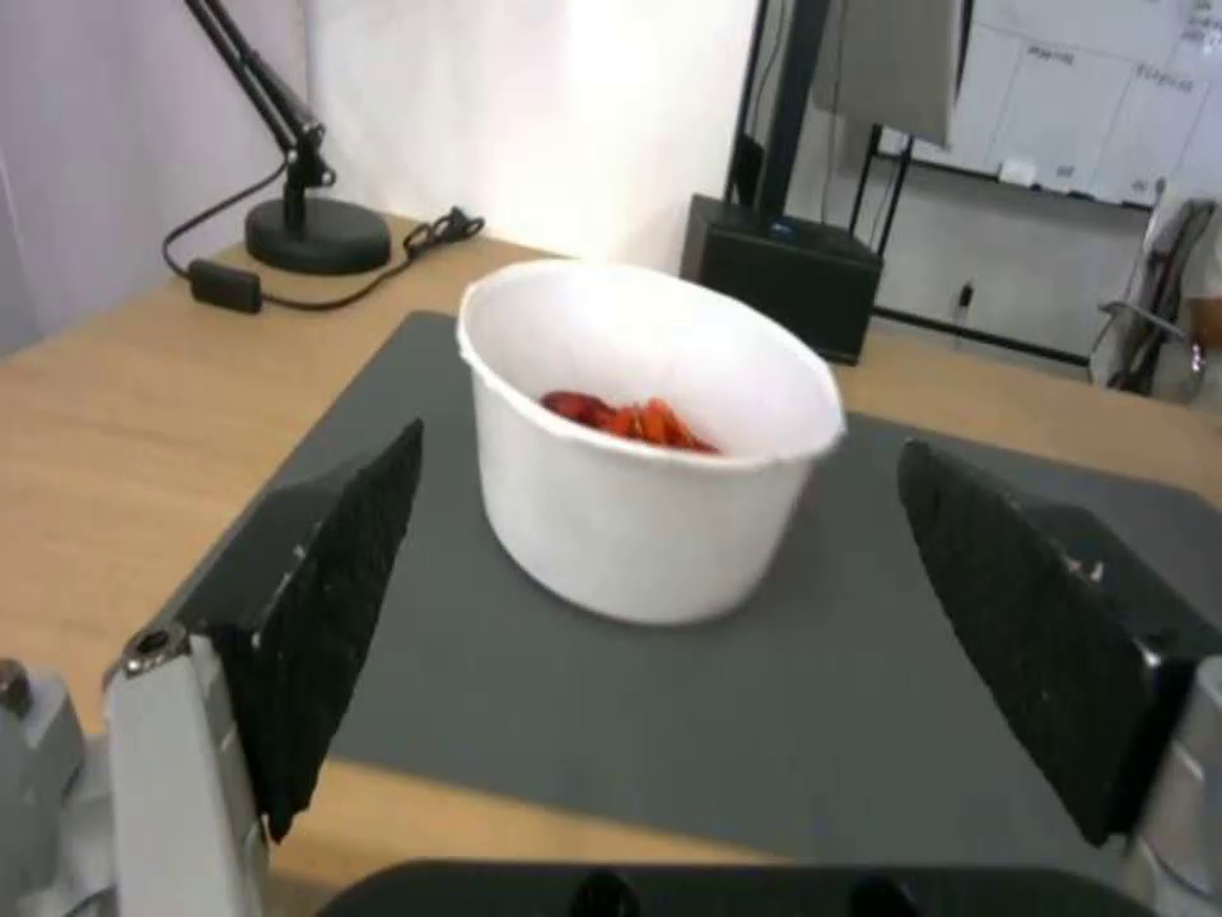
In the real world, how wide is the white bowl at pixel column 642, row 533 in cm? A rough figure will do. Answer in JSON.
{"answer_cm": 20}

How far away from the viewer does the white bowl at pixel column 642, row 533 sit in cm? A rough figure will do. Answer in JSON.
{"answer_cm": 31}

